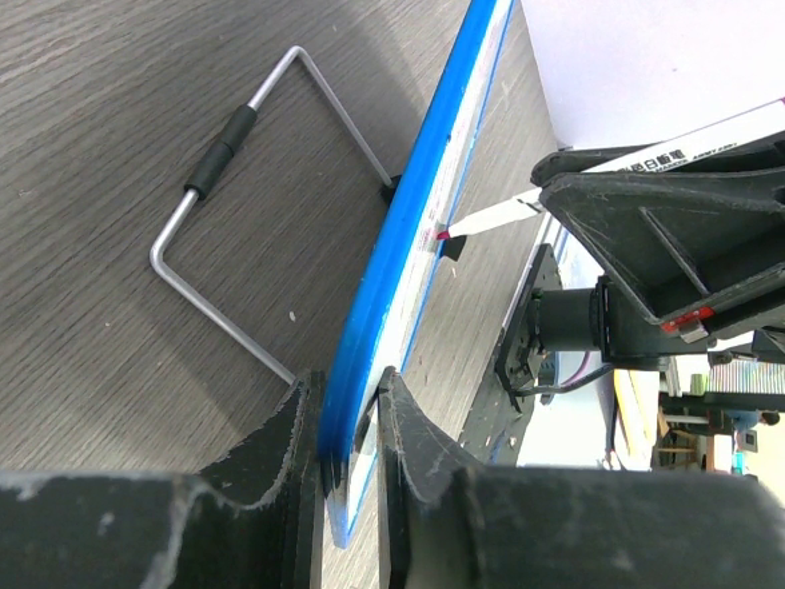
### Left or right of the claw is the marker?
From what I can see, right.

### By how much should the gripper move forward to bring its tips level with the marker?
About 3.5 in along the axis.

### How far do I need to slide sideways to line up with the board at [382, 321]?
0.3 in to the right to line up with the board at [382, 321].

